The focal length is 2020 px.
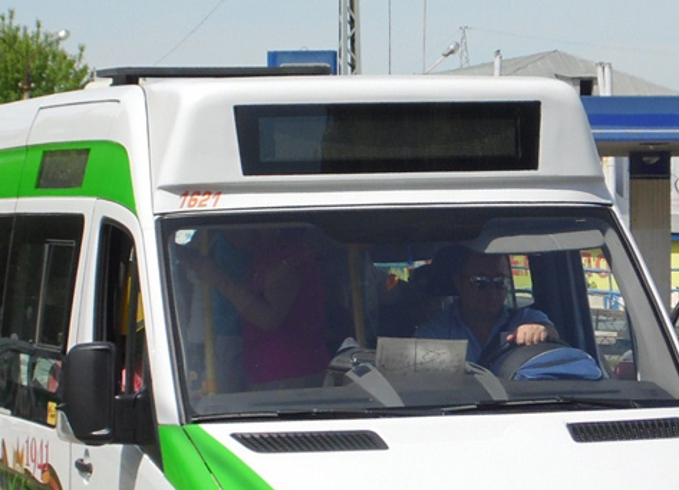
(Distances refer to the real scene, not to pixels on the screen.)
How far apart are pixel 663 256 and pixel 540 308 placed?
141ft

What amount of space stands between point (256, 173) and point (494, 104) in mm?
857

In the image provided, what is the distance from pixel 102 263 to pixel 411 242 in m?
1.09

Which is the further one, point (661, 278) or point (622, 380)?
point (661, 278)

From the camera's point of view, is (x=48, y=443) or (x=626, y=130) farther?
(x=626, y=130)

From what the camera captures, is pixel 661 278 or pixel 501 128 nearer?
pixel 501 128

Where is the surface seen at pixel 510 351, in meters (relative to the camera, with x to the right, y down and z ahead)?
(0.56, 0.35, 6.55)

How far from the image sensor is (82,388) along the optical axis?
6142 mm

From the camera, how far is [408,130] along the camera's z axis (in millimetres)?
6773

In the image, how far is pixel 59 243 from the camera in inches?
293

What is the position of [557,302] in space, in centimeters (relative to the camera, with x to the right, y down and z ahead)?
(74, 19, 677)

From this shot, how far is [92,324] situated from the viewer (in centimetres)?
696

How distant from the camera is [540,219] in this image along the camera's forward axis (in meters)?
6.86

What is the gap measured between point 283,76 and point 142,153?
0.76 meters

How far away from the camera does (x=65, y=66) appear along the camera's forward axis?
76.1 metres

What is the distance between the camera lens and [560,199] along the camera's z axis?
22.6ft

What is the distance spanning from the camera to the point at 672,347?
6.63m

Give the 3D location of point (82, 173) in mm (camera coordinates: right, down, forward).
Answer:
(-924, -257, 7304)

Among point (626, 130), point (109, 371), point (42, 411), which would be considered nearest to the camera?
point (109, 371)

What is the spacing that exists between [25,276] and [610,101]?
38.6 meters

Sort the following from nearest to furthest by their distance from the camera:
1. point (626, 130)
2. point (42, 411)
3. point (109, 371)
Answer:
point (109, 371) < point (42, 411) < point (626, 130)

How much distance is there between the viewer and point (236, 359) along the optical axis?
6.33 metres

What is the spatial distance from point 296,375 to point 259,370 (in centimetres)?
12
